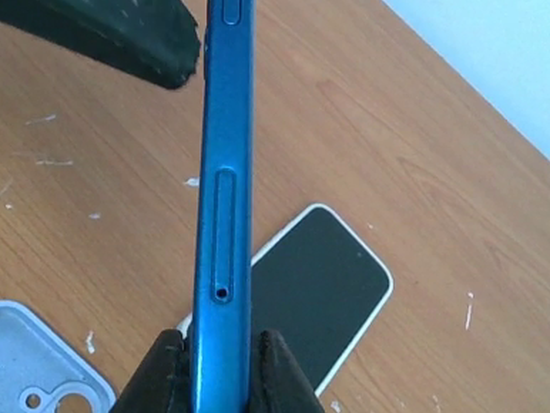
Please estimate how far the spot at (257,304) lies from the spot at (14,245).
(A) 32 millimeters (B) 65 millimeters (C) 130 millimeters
(C) 130 millimeters
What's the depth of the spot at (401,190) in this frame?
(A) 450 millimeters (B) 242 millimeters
(A) 450 millimeters
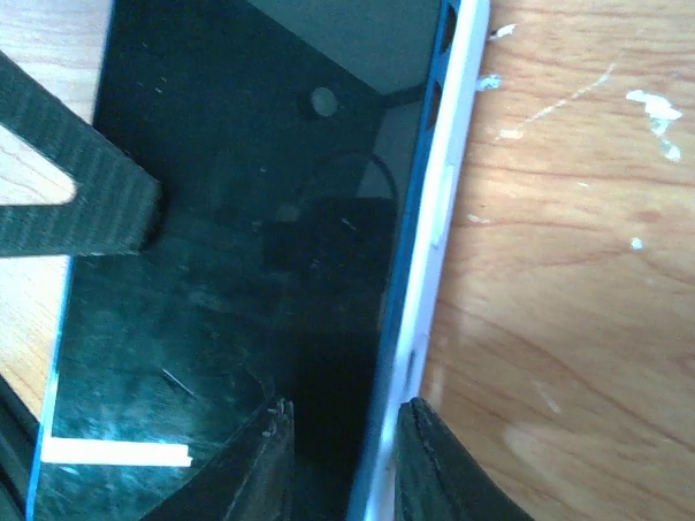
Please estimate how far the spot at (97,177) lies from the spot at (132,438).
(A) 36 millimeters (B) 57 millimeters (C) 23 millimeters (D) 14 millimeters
(B) 57 millimeters
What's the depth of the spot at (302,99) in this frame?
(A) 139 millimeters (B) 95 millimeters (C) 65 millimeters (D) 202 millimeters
(B) 95 millimeters
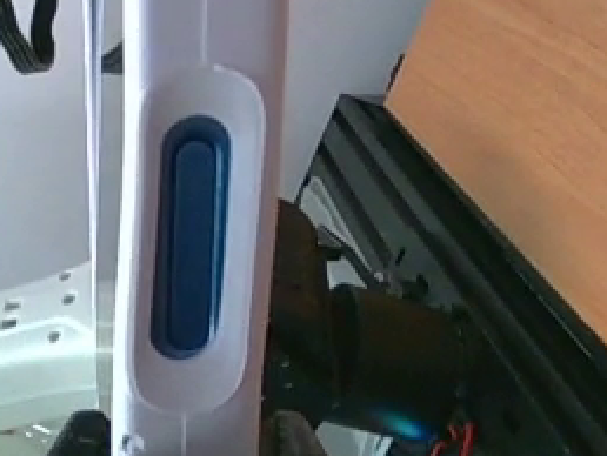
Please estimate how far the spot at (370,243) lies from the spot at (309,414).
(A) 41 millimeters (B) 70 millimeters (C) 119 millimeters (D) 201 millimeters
(D) 201 millimeters
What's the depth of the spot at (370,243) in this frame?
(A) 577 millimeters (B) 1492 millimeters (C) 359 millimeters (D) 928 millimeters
(A) 577 millimeters
